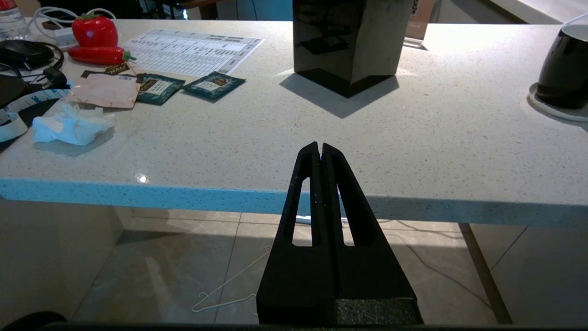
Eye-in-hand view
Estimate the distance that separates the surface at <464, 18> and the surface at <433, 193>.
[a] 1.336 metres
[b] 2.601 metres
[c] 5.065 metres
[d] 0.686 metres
[a]

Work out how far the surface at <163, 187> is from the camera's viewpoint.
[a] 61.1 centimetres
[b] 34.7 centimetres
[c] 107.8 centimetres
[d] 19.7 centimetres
[b]

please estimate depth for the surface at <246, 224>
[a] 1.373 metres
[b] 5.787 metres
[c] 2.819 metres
[a]

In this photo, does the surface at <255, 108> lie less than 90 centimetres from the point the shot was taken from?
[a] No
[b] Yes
[b]

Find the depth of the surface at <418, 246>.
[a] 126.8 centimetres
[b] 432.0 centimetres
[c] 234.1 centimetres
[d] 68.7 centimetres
[a]

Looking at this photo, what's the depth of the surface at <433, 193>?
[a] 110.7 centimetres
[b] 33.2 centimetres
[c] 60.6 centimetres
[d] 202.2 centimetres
[b]

